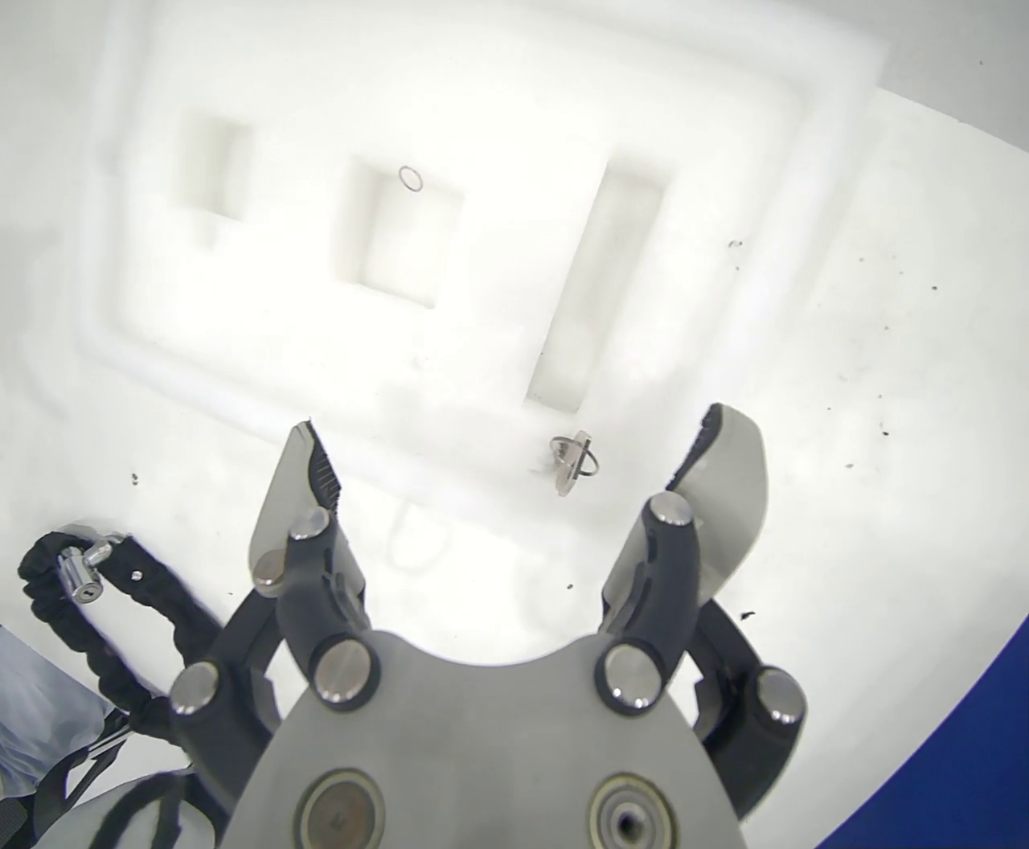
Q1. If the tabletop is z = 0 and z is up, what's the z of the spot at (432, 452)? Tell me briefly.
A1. It's 35 mm up.

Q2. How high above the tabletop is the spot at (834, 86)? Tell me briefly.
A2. It's 38 mm up.

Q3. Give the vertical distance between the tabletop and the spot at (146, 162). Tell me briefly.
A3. Its height is 33 mm.

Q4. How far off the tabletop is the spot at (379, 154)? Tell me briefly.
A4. It's 31 mm up.

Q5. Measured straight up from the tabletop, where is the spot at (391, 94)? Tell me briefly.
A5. It's 33 mm up.

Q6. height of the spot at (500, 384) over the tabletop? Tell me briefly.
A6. Its height is 32 mm.

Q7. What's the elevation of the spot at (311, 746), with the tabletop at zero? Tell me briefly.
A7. Its height is 154 mm.

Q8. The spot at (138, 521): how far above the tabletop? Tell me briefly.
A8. It's 0 mm up.

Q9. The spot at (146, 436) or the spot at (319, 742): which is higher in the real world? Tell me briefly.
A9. The spot at (319, 742) is higher.

